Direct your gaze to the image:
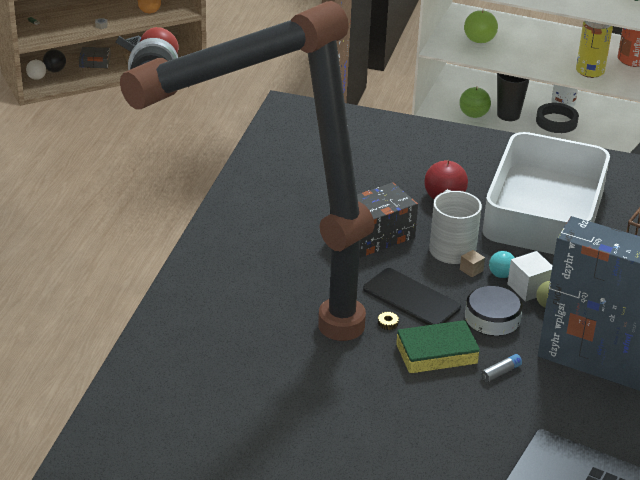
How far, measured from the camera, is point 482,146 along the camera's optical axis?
2572 millimetres

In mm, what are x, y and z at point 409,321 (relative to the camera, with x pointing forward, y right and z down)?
(2171, 136, 124)

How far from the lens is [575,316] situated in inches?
80.45

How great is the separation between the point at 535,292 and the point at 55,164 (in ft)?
6.243

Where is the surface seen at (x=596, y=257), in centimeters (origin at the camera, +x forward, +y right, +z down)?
(197.2, 38.1, 2.4)

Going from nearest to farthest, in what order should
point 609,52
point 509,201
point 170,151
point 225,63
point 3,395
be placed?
point 225,63 < point 509,201 < point 3,395 < point 609,52 < point 170,151

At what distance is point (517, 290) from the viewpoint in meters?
2.232

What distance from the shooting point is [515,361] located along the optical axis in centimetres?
208.2

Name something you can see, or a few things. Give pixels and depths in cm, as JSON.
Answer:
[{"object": "ball", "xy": [501, 264], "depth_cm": 223.7}, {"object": "cube", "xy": [472, 263], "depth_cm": 224.9}]

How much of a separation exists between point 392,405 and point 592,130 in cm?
152.8

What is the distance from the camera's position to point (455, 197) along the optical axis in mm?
2302

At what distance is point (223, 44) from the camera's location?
1.903m

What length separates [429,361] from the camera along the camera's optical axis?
207.0 cm

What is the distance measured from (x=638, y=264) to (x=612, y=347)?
15.5cm

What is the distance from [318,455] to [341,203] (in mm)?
351

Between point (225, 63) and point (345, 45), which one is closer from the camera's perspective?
point (225, 63)

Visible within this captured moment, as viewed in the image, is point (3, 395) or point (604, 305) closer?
point (604, 305)

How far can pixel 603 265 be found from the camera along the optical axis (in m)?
1.974
